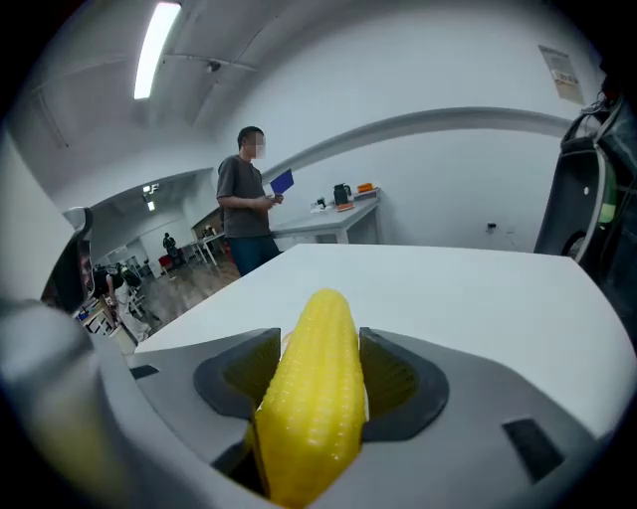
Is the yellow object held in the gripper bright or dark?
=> Bright
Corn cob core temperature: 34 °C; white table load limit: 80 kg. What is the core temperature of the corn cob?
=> 34 °C
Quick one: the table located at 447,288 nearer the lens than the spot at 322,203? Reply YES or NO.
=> YES
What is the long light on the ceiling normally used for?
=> Lighting the room
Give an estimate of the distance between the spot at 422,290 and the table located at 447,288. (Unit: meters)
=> 0.05
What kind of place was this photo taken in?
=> An indoor workspace or lab
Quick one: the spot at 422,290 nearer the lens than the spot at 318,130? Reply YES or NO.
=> YES
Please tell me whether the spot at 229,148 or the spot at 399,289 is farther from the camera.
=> spot at 229,148
